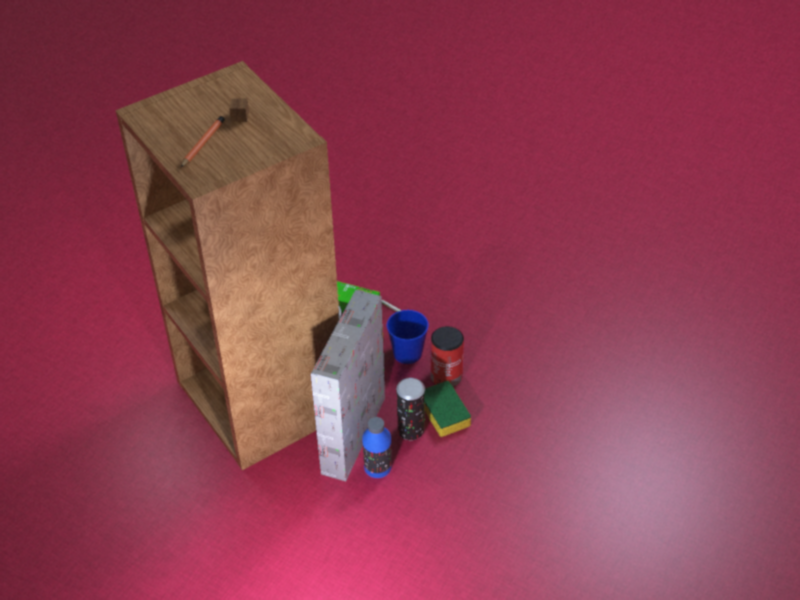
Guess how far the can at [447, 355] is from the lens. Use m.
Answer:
About 2.38 m.
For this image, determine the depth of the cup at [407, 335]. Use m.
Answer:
About 2.53 m.
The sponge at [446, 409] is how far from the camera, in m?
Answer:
About 2.38 m.
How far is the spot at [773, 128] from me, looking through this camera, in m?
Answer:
About 3.03 m.
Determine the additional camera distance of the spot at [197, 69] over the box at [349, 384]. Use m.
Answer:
About 1.08 m.
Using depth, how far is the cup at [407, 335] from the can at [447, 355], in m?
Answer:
About 0.17 m.
